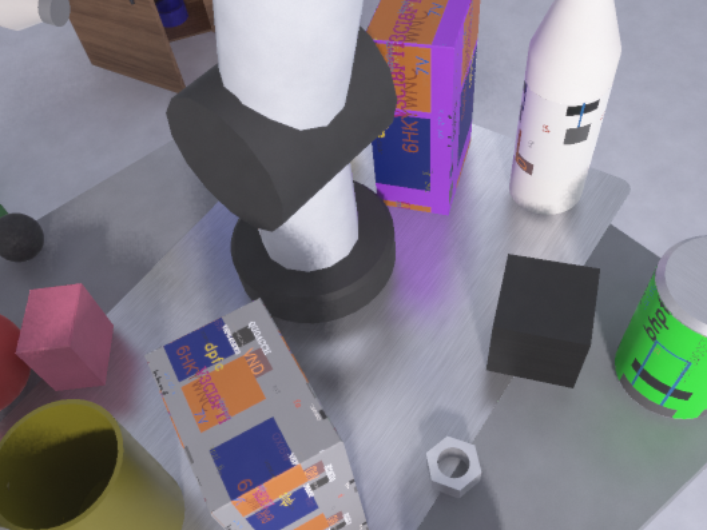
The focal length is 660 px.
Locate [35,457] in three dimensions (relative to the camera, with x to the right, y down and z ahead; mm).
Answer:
(-191, 115, 386)

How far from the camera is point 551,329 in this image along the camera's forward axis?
425 mm

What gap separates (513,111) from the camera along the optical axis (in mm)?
1814

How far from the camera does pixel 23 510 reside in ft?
1.215

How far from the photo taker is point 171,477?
17.28 inches

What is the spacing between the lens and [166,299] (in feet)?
1.785

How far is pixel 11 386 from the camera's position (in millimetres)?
467

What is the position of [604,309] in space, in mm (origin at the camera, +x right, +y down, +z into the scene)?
(188, 33, 500)

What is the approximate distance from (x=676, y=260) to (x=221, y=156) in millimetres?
274

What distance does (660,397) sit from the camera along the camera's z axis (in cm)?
42.7

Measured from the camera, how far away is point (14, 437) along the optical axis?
0.366 m

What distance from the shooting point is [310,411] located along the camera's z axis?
299mm

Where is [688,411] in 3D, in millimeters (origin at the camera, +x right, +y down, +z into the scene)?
(217, 95, 430)
